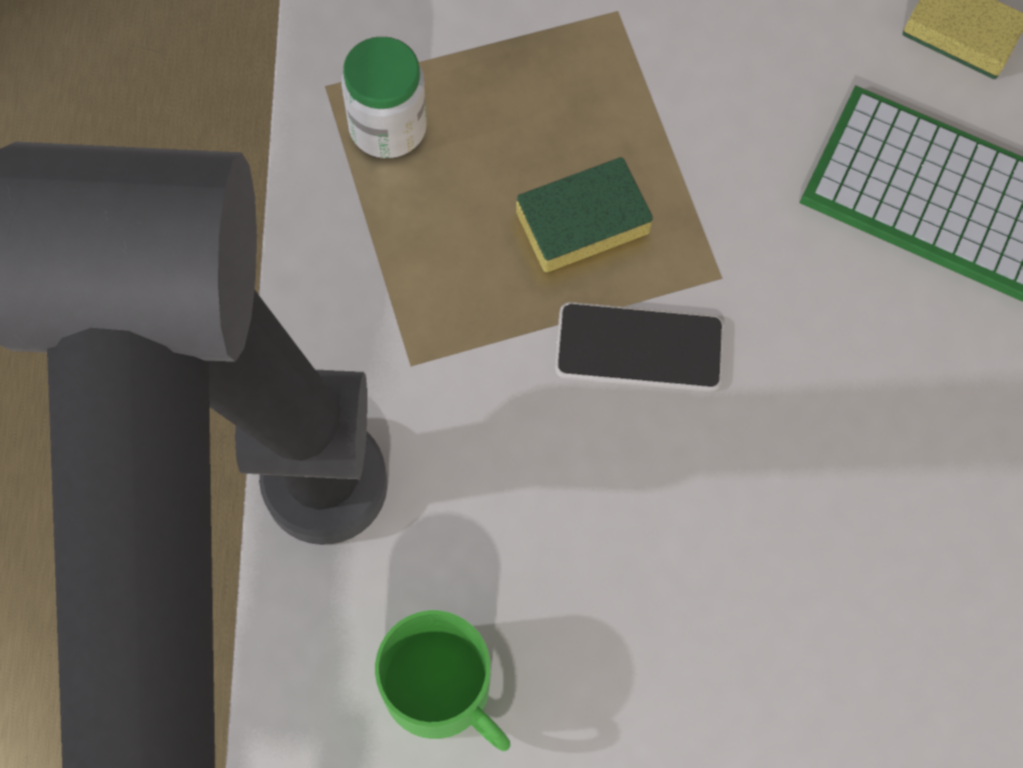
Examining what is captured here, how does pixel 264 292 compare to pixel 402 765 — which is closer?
pixel 402 765

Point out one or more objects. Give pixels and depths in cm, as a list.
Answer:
- mug [437,677]: 116.2 cm
- jar [384,96]: 123.2 cm

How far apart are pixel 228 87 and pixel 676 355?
116.5 cm

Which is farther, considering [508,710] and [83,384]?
[508,710]

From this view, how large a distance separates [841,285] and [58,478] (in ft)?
2.890

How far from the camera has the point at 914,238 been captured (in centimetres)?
129.1

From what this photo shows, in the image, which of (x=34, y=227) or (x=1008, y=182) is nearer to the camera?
(x=34, y=227)

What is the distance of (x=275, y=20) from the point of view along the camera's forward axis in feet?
7.302

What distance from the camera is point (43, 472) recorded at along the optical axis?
1.977 metres

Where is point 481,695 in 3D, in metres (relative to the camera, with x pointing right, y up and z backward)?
(-0.022, -0.230, -1.080)

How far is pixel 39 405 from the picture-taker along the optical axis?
2009mm

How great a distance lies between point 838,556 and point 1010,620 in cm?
14.6

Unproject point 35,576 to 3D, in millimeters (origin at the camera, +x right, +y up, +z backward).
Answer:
(-627, -253, -1929)

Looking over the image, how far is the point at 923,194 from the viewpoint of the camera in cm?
130.2

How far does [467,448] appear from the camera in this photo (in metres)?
1.232

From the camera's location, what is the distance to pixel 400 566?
1.196 m

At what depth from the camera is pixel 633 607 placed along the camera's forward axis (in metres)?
1.188

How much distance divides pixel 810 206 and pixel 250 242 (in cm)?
82.9
